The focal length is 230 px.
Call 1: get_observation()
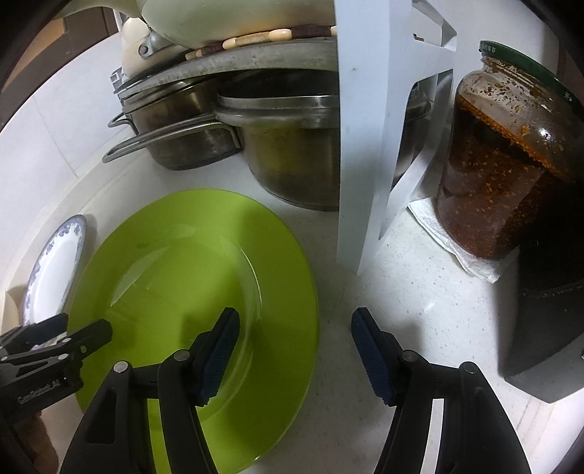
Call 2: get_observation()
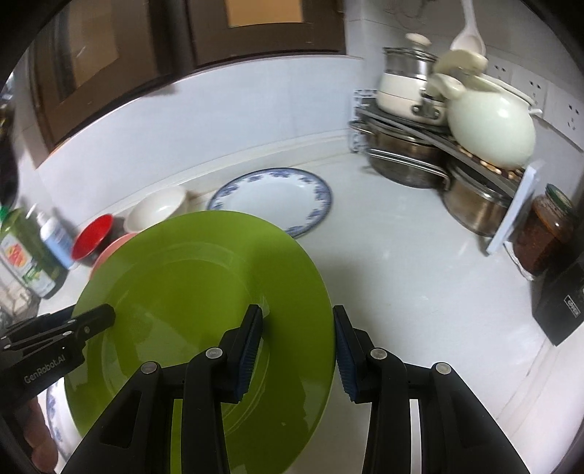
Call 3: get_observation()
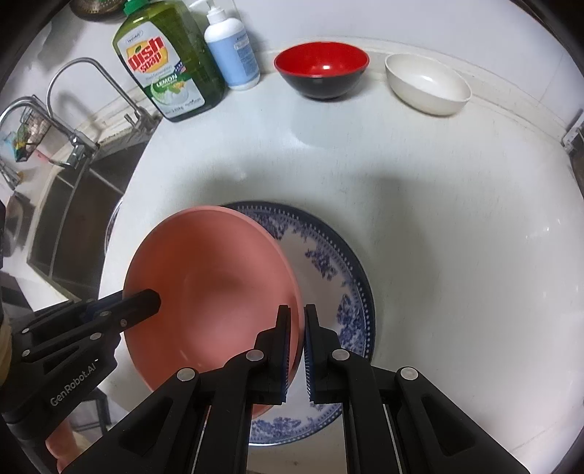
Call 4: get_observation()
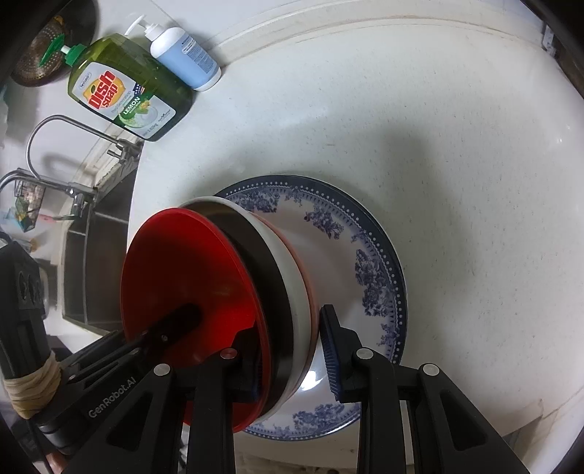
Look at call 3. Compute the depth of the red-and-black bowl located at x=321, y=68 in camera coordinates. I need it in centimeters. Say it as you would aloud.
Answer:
twenty-four centimetres
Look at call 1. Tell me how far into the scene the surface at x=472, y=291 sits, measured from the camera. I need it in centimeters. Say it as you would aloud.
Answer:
twelve centimetres
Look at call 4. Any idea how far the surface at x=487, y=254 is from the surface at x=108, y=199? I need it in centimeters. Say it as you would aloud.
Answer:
seventy-one centimetres
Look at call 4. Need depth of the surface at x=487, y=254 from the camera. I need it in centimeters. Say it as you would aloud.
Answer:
twelve centimetres
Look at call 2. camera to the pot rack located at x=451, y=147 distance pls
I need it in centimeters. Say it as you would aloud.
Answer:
twenty-five centimetres
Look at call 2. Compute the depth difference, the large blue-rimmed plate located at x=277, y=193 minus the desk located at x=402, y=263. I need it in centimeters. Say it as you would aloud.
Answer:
twelve centimetres
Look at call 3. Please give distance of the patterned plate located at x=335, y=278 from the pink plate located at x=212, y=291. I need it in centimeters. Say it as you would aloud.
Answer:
nine centimetres
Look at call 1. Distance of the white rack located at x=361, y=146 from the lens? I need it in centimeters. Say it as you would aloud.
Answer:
six centimetres
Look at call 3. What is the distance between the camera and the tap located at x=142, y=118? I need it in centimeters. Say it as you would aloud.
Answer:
thirty centimetres
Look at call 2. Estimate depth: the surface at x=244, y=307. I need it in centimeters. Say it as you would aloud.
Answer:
thirteen centimetres
